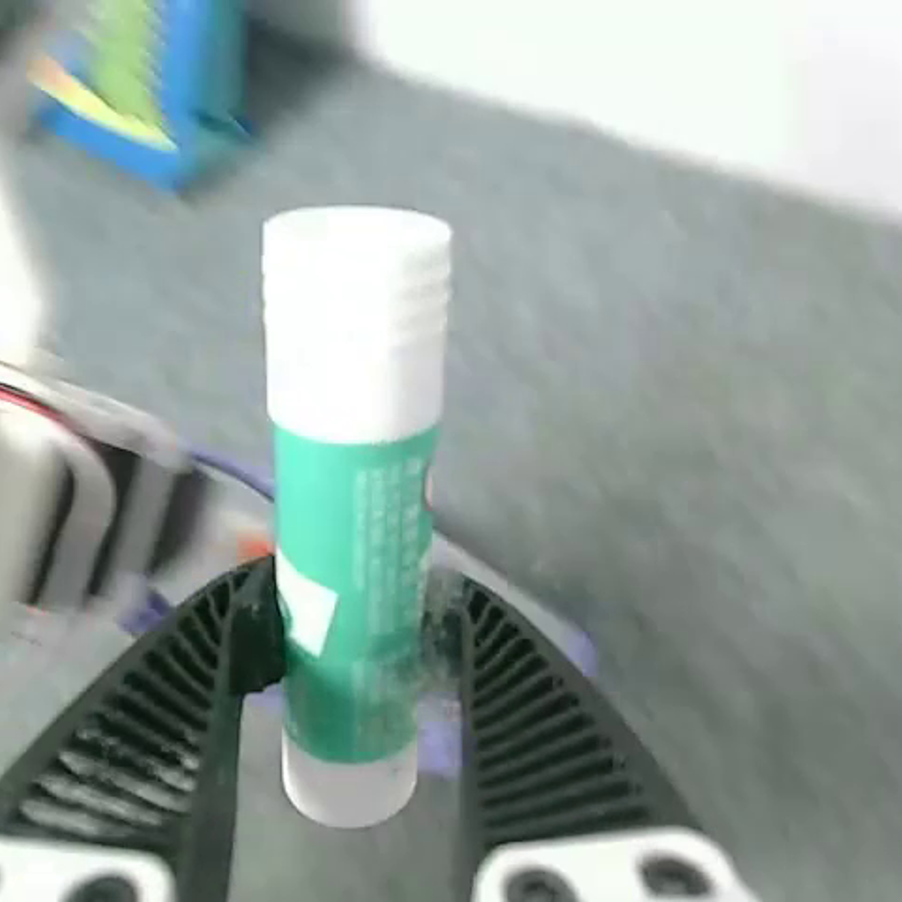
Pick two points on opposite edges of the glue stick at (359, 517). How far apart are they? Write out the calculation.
Physical size ~ 2.1 cm
Edges: (277, 517), (431, 517)
Apparent size = 431 - 277 = 154 px
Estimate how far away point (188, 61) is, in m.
0.51
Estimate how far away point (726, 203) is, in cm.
47.6
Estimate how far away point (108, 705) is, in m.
0.09
